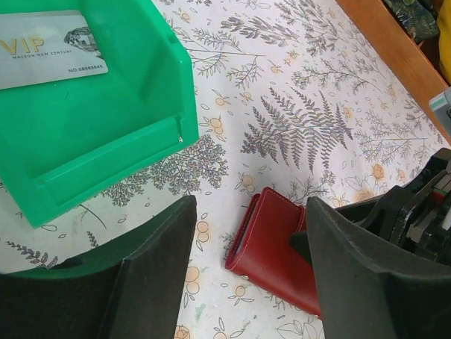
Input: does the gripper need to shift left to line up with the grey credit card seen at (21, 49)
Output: yep
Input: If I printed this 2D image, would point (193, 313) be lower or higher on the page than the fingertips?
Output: lower
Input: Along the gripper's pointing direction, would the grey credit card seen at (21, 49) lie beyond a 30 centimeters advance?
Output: nope
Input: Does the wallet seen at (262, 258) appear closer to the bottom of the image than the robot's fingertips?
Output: yep
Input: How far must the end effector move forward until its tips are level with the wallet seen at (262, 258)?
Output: 2.2 centimeters
